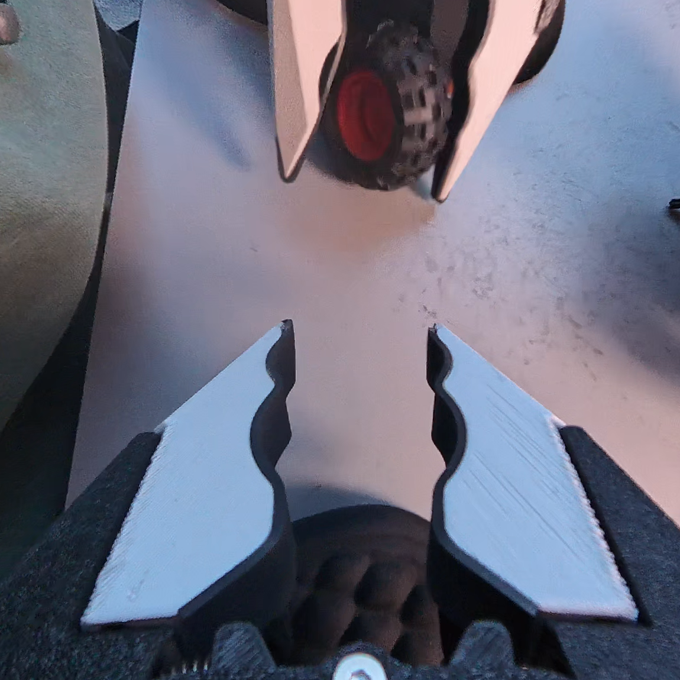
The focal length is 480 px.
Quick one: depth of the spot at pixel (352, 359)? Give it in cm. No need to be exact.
Around 19 cm
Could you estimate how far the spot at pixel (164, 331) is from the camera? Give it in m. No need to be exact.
Around 0.18 m
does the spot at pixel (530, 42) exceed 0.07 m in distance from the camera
Yes
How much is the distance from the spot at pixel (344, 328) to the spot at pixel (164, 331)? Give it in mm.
Around 68 mm
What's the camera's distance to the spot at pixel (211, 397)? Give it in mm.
Around 103 mm
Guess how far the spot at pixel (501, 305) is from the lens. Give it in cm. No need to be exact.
Around 20 cm
